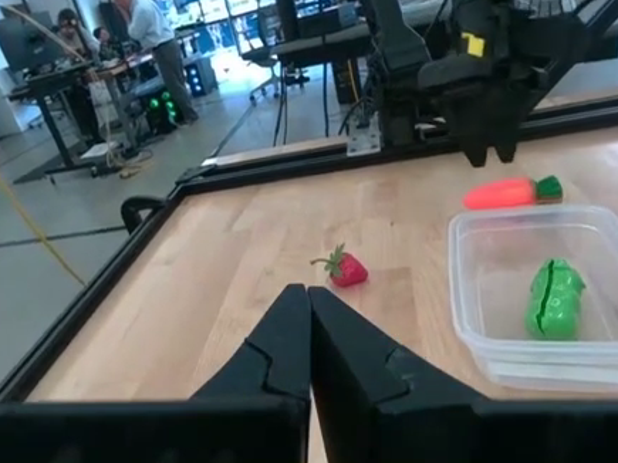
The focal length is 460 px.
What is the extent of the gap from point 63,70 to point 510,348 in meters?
4.489

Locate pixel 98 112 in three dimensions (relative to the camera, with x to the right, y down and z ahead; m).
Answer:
(-2.003, -1.130, 4.197)

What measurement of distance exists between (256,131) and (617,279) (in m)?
3.626

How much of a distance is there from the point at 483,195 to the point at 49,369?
47.3 centimetres

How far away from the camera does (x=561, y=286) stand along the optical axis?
345mm

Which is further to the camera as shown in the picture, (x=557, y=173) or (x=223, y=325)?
(x=557, y=173)

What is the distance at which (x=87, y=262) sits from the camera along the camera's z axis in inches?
101.01

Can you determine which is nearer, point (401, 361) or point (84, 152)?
point (401, 361)

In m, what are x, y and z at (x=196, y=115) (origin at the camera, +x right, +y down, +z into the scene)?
(-1.251, -1.283, 4.996)

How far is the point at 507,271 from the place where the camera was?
41.9 cm

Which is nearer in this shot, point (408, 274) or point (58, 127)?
point (408, 274)

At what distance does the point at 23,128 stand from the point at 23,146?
0.944 feet

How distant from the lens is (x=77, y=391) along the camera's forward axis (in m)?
0.391

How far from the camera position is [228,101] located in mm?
5154

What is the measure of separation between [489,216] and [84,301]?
0.429 m

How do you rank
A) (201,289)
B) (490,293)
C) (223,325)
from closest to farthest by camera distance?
(490,293), (223,325), (201,289)

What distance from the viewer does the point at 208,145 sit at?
13.061 ft

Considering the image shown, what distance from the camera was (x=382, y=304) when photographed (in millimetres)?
416

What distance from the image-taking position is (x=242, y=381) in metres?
0.063

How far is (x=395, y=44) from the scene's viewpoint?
63.1cm

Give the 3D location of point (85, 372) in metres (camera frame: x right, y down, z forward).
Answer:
(-0.208, 0.132, 0.410)

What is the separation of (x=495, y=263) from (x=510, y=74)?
0.618 feet

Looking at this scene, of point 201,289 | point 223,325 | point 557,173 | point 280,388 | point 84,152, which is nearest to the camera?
point 280,388
